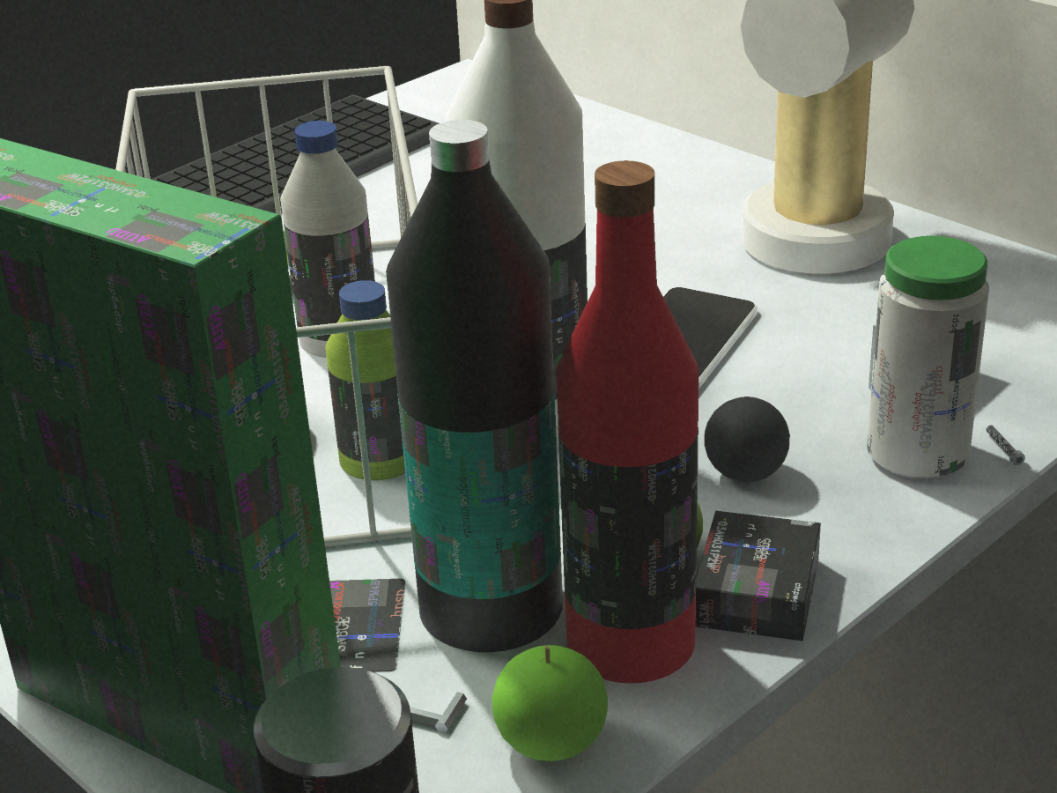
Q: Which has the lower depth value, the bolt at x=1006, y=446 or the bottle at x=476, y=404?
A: That would be the bottle.
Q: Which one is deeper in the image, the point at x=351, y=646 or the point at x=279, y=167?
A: It would be the point at x=279, y=167.
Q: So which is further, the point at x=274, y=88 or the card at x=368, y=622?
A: That would be the point at x=274, y=88.
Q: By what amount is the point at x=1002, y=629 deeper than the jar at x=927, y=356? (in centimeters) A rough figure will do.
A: Approximately 53 centimeters.
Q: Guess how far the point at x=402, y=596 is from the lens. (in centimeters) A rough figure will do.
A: The camera is 104 centimeters from the point at x=402, y=596.
